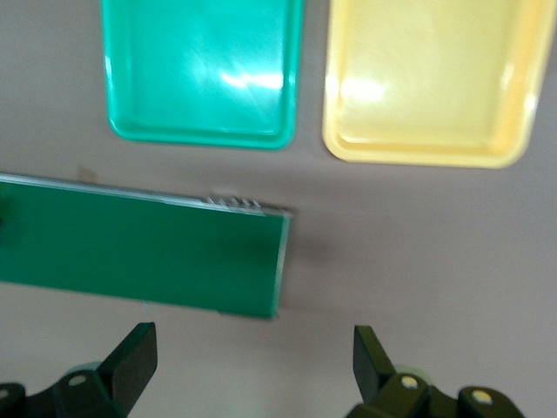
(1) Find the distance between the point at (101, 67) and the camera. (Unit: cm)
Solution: Roughly 46.1 cm.
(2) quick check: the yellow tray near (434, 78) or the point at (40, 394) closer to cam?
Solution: The point at (40, 394).
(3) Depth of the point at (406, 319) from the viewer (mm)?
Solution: Roughly 537 mm.
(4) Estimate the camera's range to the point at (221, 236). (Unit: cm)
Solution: Roughly 44.3 cm.
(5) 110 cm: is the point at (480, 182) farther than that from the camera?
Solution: No.
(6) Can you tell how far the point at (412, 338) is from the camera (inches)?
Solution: Roughly 21.4 in.
